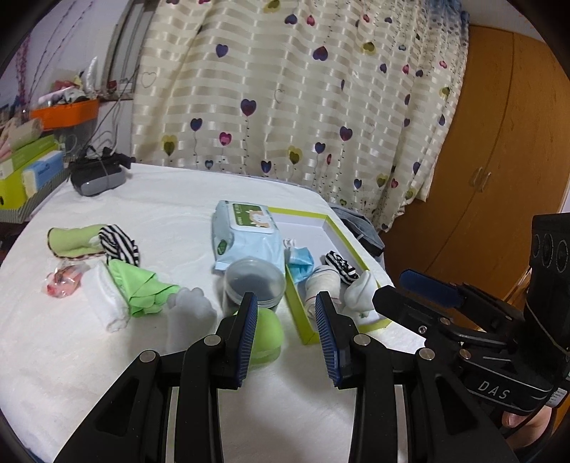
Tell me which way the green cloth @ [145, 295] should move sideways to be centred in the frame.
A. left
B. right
B.
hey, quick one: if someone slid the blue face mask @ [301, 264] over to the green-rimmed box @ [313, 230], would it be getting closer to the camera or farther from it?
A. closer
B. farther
B.
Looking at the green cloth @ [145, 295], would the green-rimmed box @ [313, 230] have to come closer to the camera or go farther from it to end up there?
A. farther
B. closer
B.
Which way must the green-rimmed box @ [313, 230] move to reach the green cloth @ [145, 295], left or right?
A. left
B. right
A.
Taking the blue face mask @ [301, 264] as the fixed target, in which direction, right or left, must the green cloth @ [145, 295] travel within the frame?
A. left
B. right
B.
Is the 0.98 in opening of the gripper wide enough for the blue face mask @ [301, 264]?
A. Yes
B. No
B.
